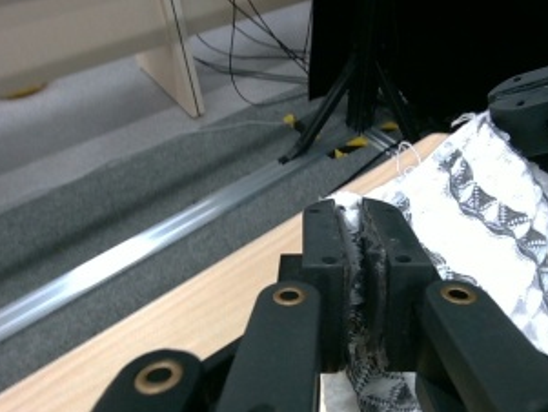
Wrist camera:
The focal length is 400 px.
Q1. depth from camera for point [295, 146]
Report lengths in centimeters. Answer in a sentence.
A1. Point [295, 146] sits 142.1 centimeters from the camera.

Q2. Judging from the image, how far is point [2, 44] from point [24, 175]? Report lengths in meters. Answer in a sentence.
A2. In the real scene, point [2, 44] and point [24, 175] are separated by 0.478 meters, point to point.

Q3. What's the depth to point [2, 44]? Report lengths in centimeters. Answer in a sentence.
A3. Point [2, 44] lies at roughly 116.7 centimeters from the camera.

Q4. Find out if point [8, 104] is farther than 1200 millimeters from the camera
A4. Yes.

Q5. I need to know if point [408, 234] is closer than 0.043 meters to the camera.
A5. No.

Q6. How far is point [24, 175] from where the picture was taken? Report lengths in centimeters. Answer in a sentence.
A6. The distance from the camera to point [24, 175] is 147.9 centimeters.

